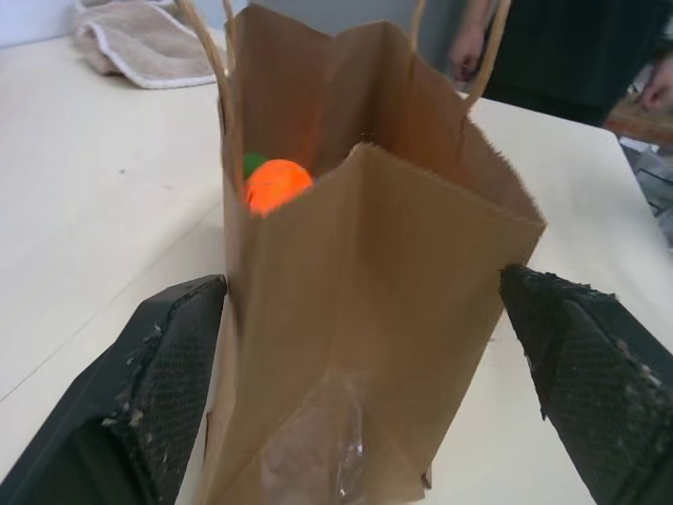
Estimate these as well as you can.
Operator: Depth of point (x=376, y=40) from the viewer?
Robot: 21.1 centimetres
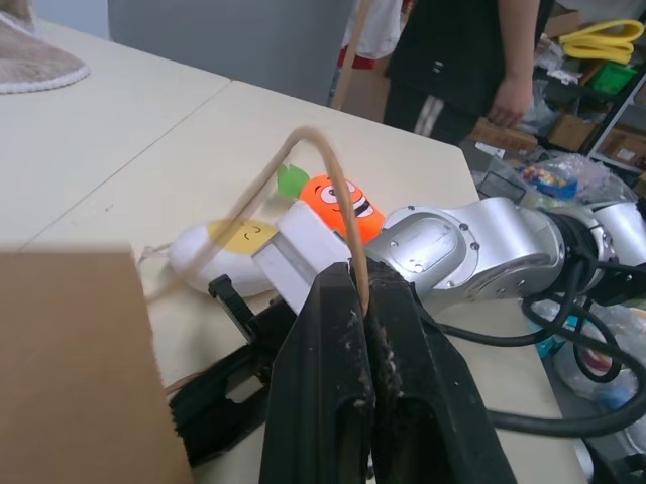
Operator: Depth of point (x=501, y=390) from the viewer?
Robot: 27.5 centimetres
